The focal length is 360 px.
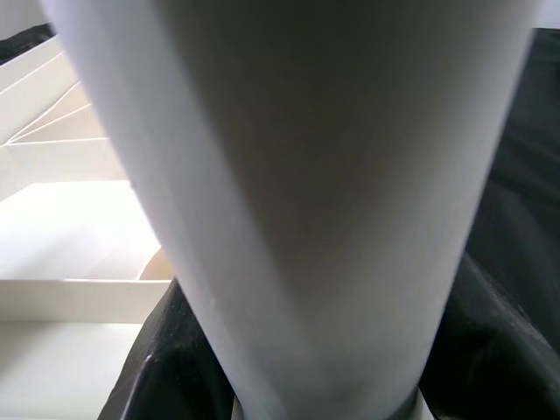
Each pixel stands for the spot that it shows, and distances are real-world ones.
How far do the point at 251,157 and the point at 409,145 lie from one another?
0.020 metres

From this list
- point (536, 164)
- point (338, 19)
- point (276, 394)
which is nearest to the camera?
point (338, 19)

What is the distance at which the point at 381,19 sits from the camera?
0.037 metres

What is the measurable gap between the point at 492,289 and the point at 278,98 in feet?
0.170

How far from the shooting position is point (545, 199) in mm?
212

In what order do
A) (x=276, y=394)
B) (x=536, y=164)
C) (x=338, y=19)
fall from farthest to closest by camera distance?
(x=536, y=164) > (x=276, y=394) > (x=338, y=19)

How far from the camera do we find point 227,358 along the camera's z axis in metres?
0.060

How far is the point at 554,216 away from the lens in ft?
0.658

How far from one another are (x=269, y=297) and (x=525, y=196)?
0.219 meters

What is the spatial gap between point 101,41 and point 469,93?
4.6 centimetres

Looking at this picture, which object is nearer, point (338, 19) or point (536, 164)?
point (338, 19)

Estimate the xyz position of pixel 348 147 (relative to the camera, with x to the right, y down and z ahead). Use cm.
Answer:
(0.8, -0.7, 4.4)

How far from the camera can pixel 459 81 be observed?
0.140 feet

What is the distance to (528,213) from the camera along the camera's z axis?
0.202 meters

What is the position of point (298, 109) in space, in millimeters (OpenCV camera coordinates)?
(2, -11, 41)

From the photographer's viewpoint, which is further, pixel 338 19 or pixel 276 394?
pixel 276 394

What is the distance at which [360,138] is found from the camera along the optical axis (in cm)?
4.3

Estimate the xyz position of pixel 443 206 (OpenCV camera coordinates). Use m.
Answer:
(0.024, 0.000, 0.052)

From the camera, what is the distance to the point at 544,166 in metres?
0.241

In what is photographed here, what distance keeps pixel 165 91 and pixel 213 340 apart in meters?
0.041

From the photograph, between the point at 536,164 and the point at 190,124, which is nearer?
the point at 190,124
